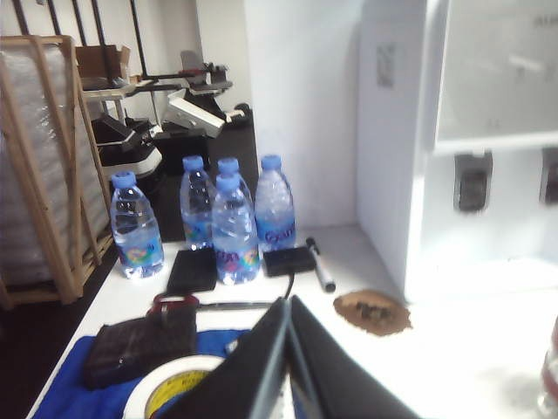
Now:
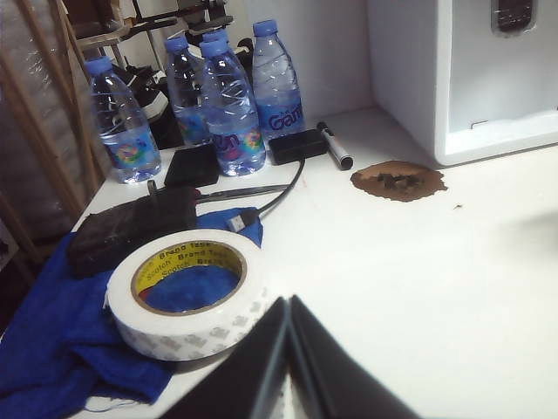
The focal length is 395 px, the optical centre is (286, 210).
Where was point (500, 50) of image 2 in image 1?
[459, 219]
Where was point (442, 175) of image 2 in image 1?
[409, 313]
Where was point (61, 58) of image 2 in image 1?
[67, 113]
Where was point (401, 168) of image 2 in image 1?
[376, 298]
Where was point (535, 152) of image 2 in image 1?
[487, 301]
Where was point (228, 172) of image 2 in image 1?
[225, 279]
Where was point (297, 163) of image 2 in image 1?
[287, 279]
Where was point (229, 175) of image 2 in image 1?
[226, 283]
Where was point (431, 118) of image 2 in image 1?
[402, 265]
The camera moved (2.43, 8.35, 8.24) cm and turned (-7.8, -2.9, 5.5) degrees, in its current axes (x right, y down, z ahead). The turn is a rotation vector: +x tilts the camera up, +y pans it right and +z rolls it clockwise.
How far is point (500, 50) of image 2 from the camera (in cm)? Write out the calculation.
Same point in image 1: (459, 219)
Lens distortion: small
Without the rotation = (459, 219) rotated by (7.8, 2.9, -5.5) degrees = (483, 146)
Parallax in y = 146 - 50 = 96 px
Pixels from centre = 146 - 210 = -64 px
Depth = (focal length × move down - pixels from centre × move ahead) / parallax = (395 × 8.35 - (-64) × 8.24) / 96 = (3298.25 - (-527.36)) / 96 = 3825.61 / 96 = 39.9 cm
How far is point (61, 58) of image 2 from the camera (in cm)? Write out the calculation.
Same point in image 1: (67, 113)
Lens distortion: small
Without the rotation = (67, 113) rotated by (7.8, 2.9, -5.5) degrees = (74, 79)
Parallax in y = 79 - 58 = 21 px
Pixels from centre = 79 - 210 = -131 px
Depth = (focal length × move down - pixels from centre × move ahead) / parallax = (395 × 8.35 - (-131) × 8.24) / 21 = (3298.25 - (-1079.44)) / 21 = 4377.69 / 21 = 208.5 cm
